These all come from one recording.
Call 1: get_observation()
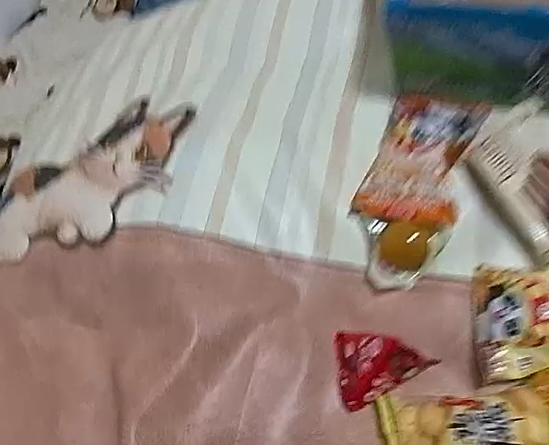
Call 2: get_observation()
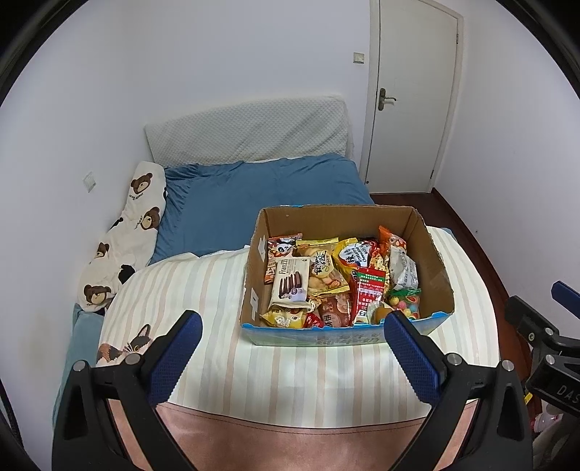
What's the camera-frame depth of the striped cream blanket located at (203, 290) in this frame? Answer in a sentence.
The camera is 43.3 centimeters from the striped cream blanket located at (203, 290).

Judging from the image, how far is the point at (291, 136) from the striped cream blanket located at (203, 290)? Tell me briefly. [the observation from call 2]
About 137.0 centimeters.

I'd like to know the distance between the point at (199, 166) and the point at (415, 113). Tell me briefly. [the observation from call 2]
I'd say 180.5 centimeters.

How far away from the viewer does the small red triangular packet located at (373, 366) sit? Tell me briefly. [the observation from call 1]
Approximately 29.8 centimeters.

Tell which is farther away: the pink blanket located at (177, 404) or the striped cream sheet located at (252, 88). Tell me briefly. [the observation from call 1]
The striped cream sheet is farther.

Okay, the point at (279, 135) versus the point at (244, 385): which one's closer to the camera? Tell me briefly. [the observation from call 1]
The point at (244, 385) is nearer the lens.

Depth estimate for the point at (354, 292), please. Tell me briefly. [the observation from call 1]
Somewhere near 32.2 centimeters.

